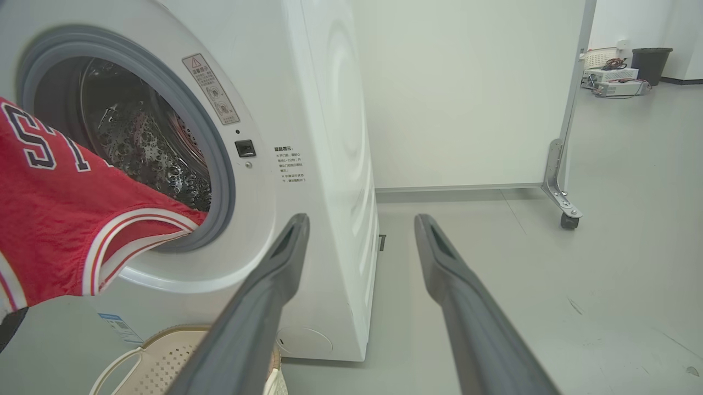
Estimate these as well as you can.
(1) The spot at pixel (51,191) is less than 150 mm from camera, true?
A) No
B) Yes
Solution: A)
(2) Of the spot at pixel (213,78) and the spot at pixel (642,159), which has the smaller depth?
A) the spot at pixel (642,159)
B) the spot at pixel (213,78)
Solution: B)
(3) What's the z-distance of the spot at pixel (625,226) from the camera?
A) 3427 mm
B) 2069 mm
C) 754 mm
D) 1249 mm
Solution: C)
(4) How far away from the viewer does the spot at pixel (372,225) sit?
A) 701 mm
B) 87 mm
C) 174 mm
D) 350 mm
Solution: A)
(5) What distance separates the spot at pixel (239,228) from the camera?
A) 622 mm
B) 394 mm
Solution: B)
